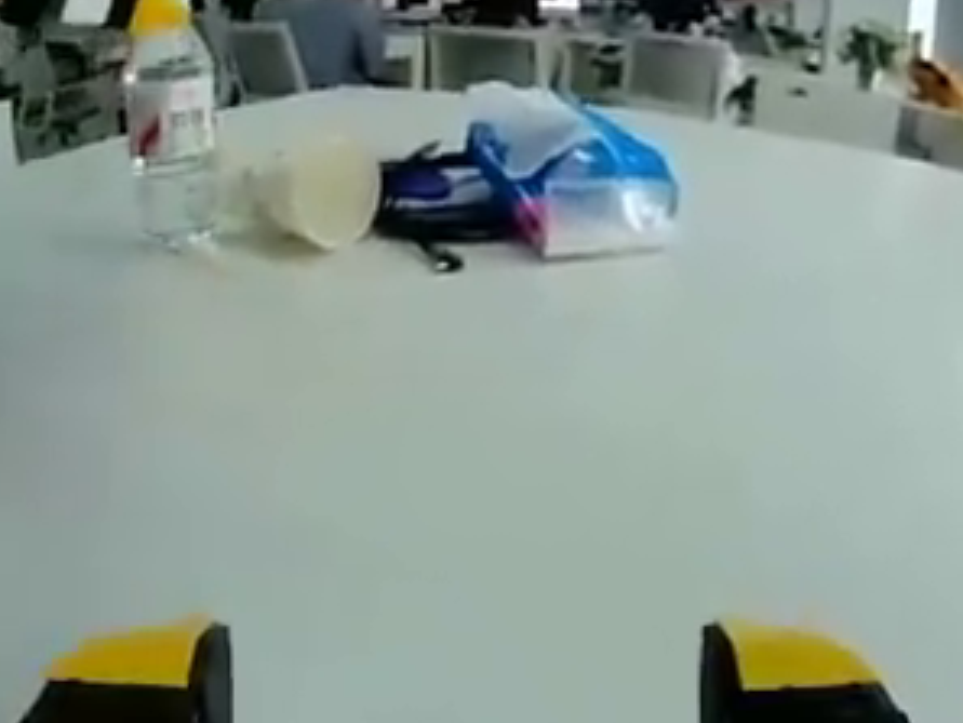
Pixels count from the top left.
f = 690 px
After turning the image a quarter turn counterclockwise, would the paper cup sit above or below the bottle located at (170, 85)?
above

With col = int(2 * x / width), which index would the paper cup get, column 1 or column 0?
column 0

